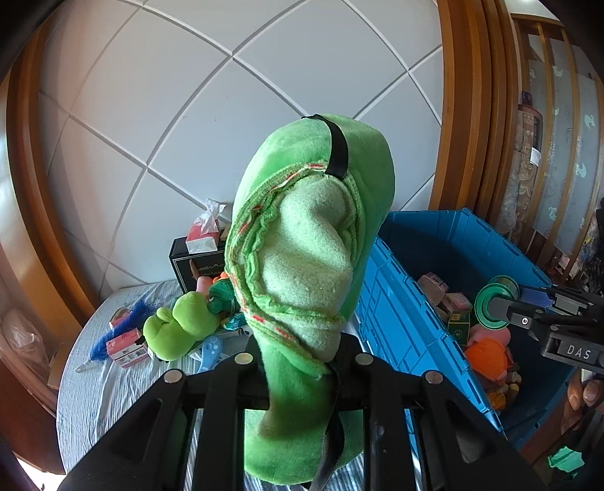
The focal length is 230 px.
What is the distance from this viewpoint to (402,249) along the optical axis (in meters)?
0.614

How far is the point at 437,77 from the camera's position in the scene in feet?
1.926

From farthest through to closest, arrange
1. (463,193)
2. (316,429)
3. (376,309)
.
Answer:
(463,193) → (376,309) → (316,429)

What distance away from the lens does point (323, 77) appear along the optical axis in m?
0.554

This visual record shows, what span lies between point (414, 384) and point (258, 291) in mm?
66

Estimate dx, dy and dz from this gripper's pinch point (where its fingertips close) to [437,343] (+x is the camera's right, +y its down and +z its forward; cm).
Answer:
(17.6, 7.8, 11.6)

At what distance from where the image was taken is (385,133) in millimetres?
701

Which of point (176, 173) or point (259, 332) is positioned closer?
point (259, 332)

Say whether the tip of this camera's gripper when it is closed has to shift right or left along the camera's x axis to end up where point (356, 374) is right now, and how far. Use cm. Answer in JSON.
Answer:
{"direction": "right", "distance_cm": 2.1}

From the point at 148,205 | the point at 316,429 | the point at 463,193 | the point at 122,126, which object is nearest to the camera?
the point at 316,429

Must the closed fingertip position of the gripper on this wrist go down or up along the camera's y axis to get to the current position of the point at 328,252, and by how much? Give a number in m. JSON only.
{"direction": "up", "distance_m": 0.036}

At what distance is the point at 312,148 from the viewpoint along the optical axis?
0.293 ft

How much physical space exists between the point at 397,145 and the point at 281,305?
864mm

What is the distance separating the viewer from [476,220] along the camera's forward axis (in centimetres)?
53.2

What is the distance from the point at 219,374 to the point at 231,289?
1.636ft

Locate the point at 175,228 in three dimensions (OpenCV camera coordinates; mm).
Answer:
(-430, -93, 710)

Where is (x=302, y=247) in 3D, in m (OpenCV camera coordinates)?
(0.001, -0.003, 0.080)

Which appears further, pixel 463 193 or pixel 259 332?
pixel 463 193

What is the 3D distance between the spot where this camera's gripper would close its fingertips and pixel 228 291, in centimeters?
45.3

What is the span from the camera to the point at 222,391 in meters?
0.061

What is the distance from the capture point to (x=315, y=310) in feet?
0.246

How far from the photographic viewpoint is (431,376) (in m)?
0.065

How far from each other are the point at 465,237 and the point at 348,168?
69.3 cm

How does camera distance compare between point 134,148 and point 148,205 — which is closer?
point 134,148

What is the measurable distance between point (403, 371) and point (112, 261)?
99.8 centimetres

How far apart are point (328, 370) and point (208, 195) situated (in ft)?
2.357

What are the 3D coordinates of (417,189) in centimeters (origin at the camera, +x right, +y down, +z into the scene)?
(48.9, -27.9, 86.4)
